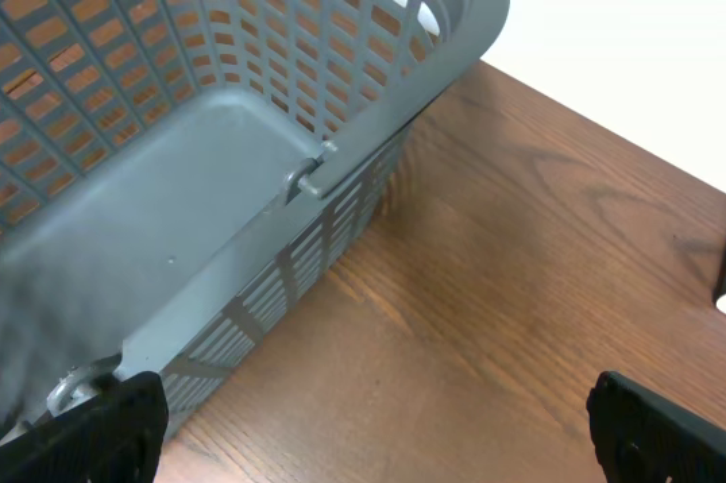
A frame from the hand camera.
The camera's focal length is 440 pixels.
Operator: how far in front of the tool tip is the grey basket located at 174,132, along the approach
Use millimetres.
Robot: For the fingertips to be even with the grey basket, the arm must advance 384 millimeters.
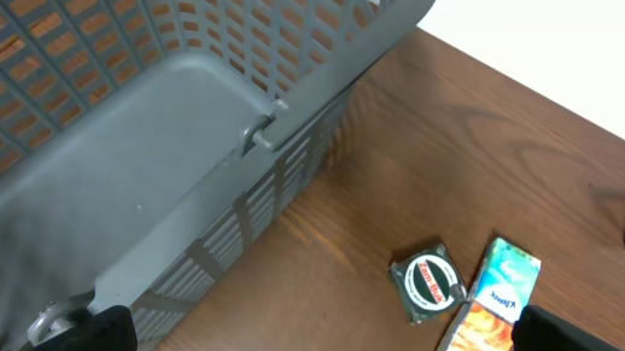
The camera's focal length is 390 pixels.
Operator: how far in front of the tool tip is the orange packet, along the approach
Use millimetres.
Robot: For the fingertips to be even with the orange packet, the arm must advance 201 millimeters.
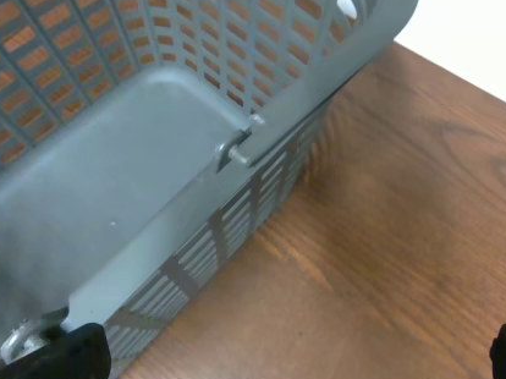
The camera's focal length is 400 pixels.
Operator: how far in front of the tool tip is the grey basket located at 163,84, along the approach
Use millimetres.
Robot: For the fingertips to be even with the grey basket, the arm must advance 415 millimeters.
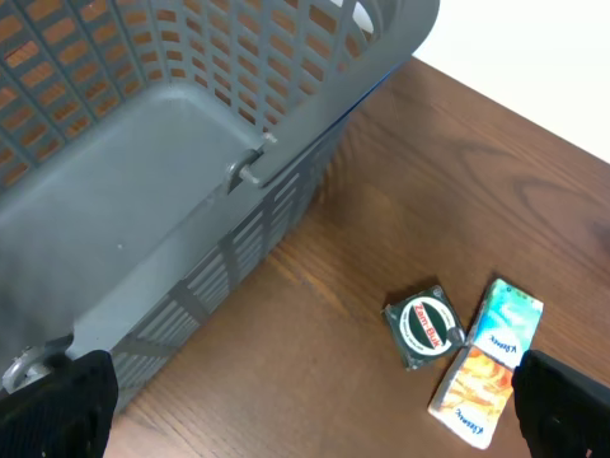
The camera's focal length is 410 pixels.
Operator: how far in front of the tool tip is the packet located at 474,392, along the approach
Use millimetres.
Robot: For the fingertips to be even with the packet located at 474,392, the arm must advance 201 millimeters.
